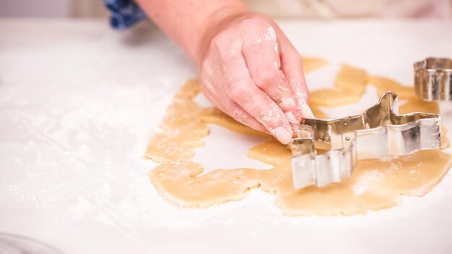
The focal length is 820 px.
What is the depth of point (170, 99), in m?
0.718
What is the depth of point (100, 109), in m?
0.703
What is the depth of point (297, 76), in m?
0.623
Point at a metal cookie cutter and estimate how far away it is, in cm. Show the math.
Location: (358, 141)
Endpoints: (292, 159), (439, 117)
Apparent span = sqrt((439 - 292)^2 + (159 - 117)^2) = 153 px
Actual span: about 10.5 cm
Distance from the camera = focal length * actual span / apparent span = 820 * 10.5 / 153 = 56.3 cm
